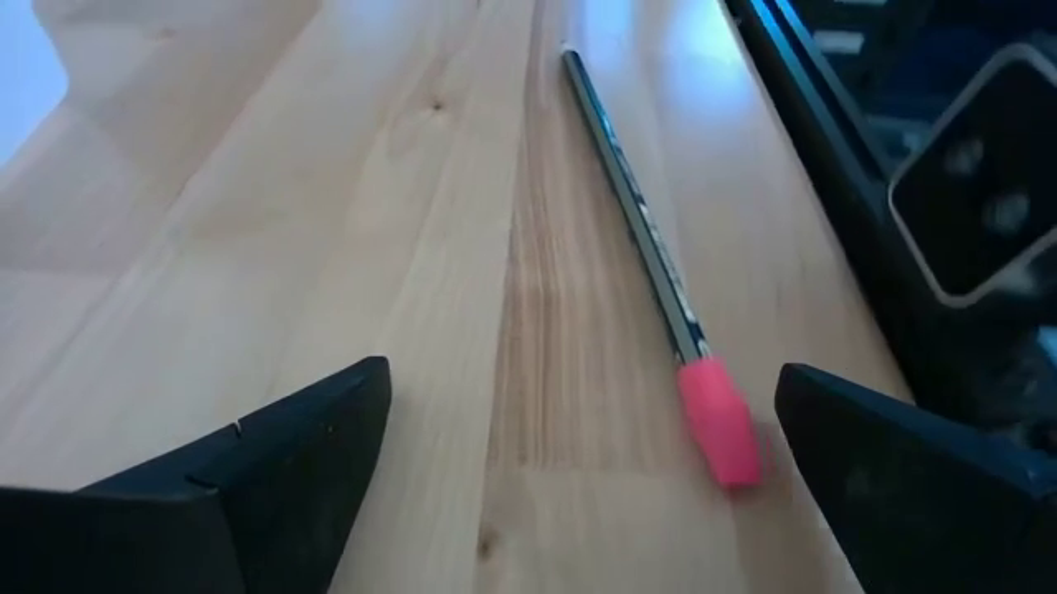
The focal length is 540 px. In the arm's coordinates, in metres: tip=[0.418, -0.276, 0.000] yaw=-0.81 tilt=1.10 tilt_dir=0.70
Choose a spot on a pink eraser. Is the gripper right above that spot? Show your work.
Pink eraser: pixel (714, 403)
Going straight down, the gripper lands at: (576, 413)
Error right in the image ≈ 0.027 m
Error up in the image ≈ -0.002 m
Image right, in the arm's axes = (cos(yaw), sin(yaw)) = (cos(-0.81), sin(-0.81)) = (0.689, -0.724)
Image up, in the arm's axes = (-sin(yaw), cos(yaw)) = (0.724, 0.689)
Move = error right × image right + error up × image up = 0.027 × (0.689, -0.724) + (-0.002) × (0.724, 0.689) = (0.017, -0.021) m
New position = tip + move = (0.418, -0.276) + (0.017, -0.021) = (0.435, -0.297) m
Distance to move = √(0.017² + (-0.021)²) = 0.027 m
Lined up (within 0.02 m)? 0.027 ≥ 0.02, so no
